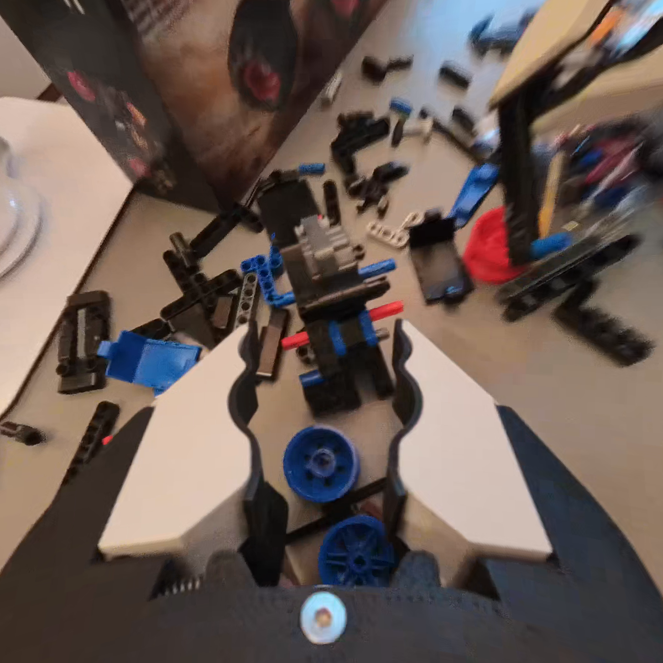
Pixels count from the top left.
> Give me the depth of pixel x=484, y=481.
70mm
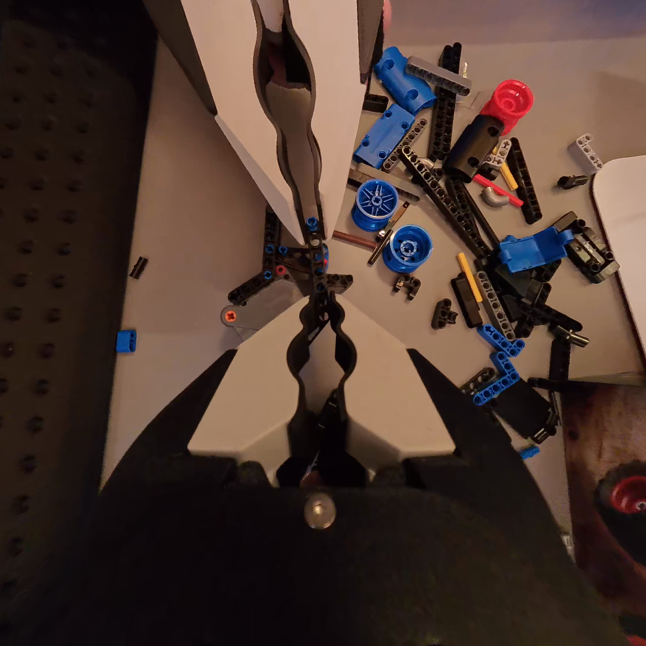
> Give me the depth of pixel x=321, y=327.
146mm
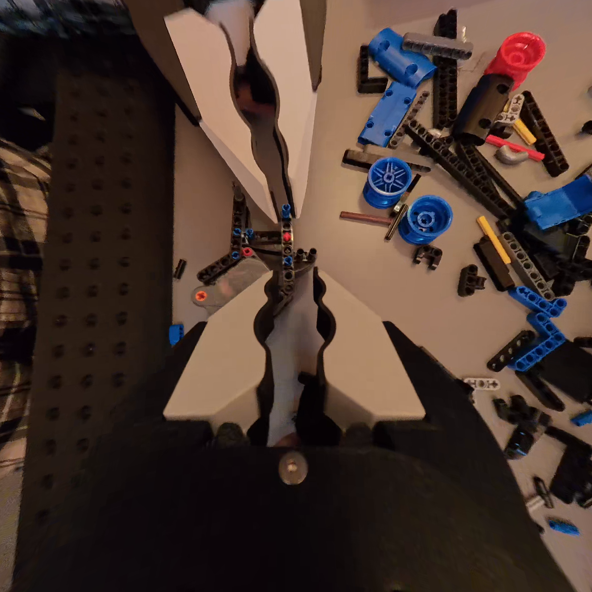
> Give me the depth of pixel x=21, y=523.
166mm
